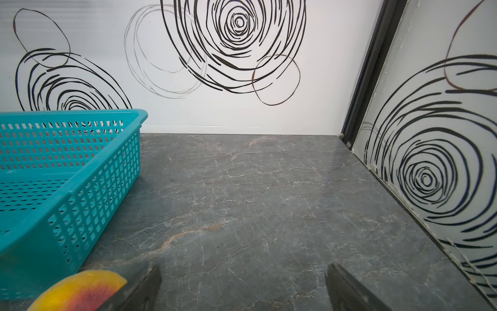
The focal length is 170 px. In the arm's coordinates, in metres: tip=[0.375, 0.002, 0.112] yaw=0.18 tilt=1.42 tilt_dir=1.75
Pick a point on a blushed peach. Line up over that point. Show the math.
Blushed peach: at (77, 290)
Spot straight below the gripper: below the picture
Gap right in the picture: about -0.115 m
Gap up in the picture: about -0.001 m
Picture right, in the arm's axes = (cos(yaw), sin(yaw)) = (cos(0.18), sin(0.18)) = (0.984, 0.179)
Picture up, in the arm's axes = (-sin(yaw), cos(yaw)) = (-0.179, 0.984)
Move = gap right * picture right + gap up * picture up = -0.115 * (0.984, 0.179) + (-0.001) * (-0.179, 0.984) = (-0.113, -0.022) m
New position = tip + move = (0.375, 0.002) + (-0.113, -0.022) = (0.262, -0.020) m
Length of the move = sqrt((-0.113)^2 + (-0.022)^2) = 0.115 m
Lined up before moving (within 0.02 m)? 0.115 >= 0.02, so no
